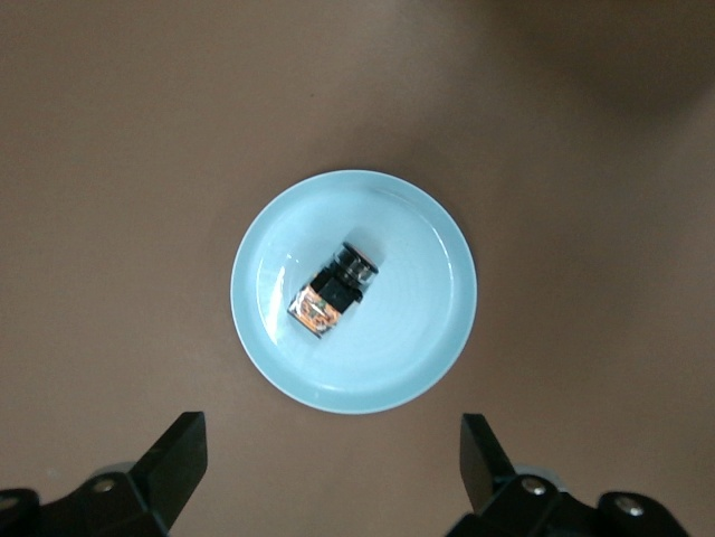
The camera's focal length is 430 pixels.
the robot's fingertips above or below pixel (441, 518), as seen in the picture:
Above.
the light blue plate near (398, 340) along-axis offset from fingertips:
7.2 inches.
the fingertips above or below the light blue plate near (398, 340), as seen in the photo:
Below.
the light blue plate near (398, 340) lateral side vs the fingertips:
Right.
